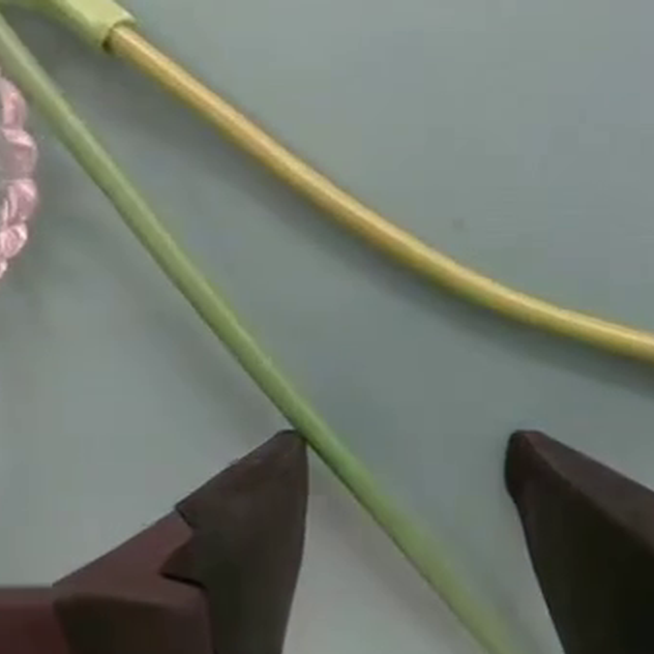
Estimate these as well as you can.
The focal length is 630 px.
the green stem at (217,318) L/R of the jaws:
left
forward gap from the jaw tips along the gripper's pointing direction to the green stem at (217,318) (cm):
0.6
